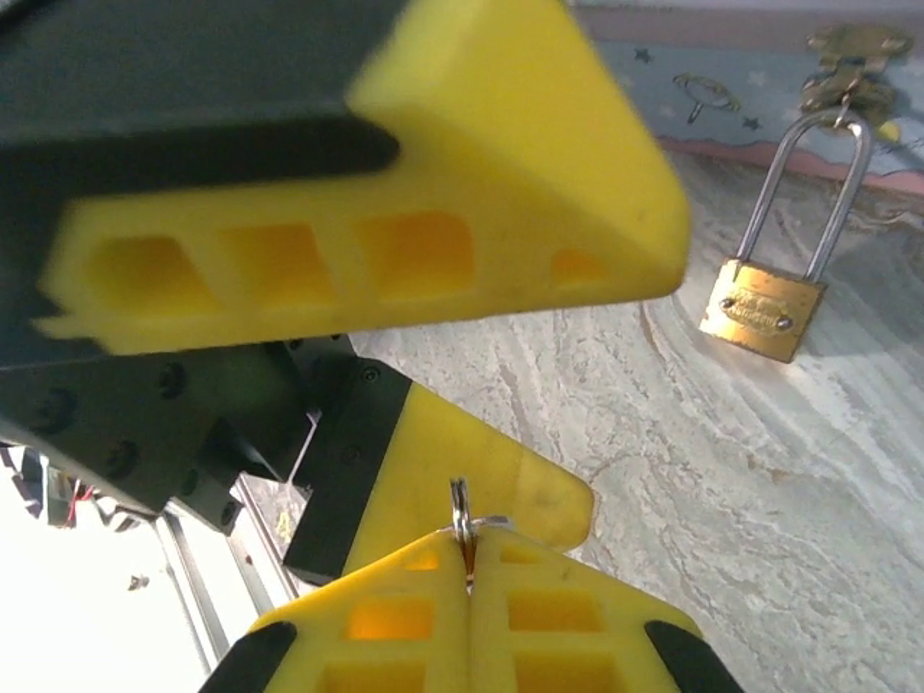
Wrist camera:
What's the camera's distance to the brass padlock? 17.3 centimetres
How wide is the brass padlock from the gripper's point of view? 2.5 centimetres
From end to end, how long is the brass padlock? 7.2 centimetres
